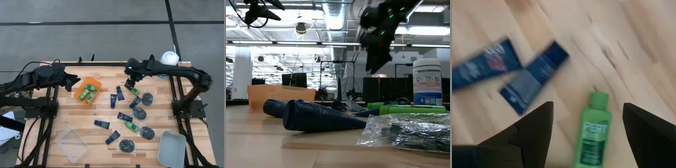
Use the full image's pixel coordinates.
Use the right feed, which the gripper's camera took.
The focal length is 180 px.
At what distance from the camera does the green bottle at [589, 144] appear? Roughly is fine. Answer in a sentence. In camera coordinates, the green bottle at [589, 144] has a depth of 205 mm.
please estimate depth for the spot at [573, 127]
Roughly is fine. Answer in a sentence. From the viewpoint of this photo, the spot at [573, 127] is 234 mm away.
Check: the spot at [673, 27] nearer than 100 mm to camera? No
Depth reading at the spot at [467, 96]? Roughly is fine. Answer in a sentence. Seen from the camera, the spot at [467, 96] lies at a depth of 250 mm.
